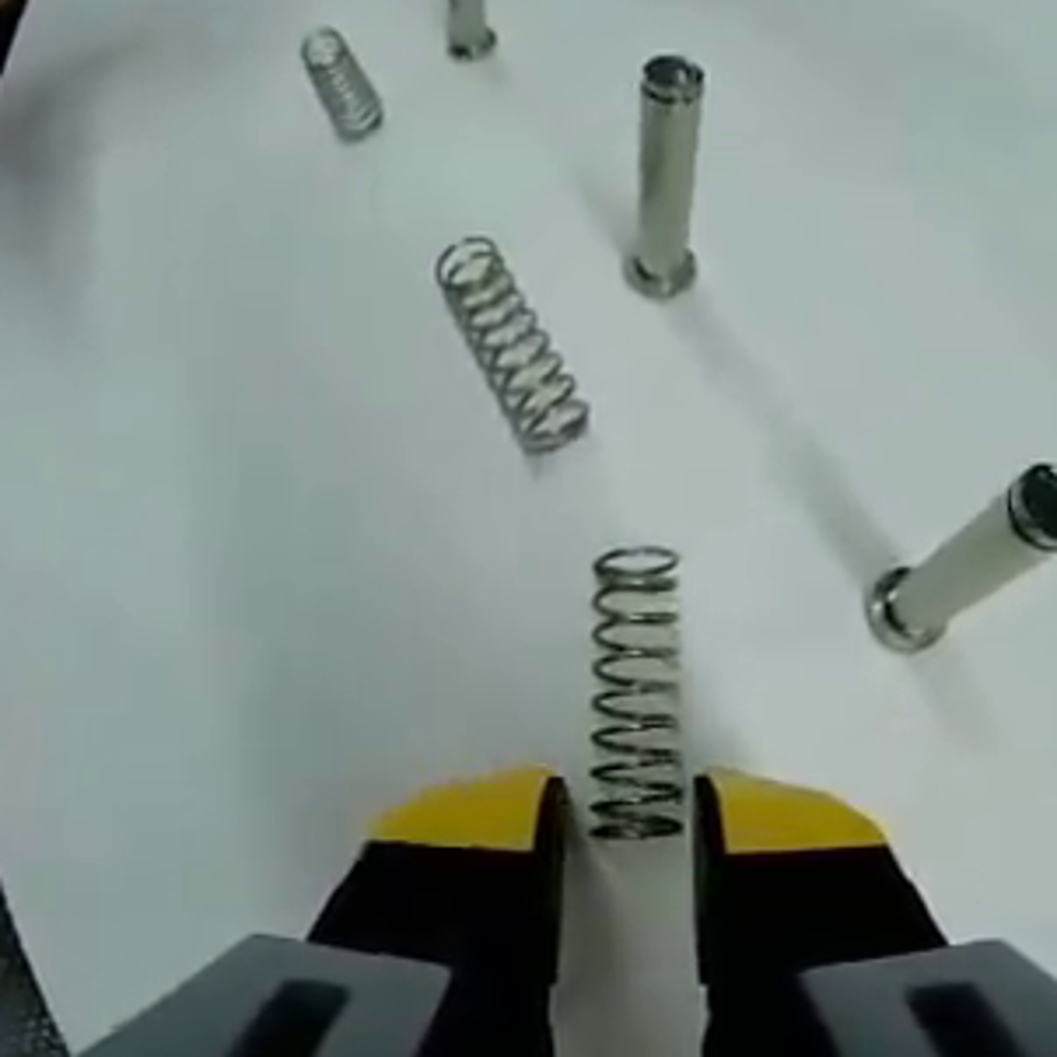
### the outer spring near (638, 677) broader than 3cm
no

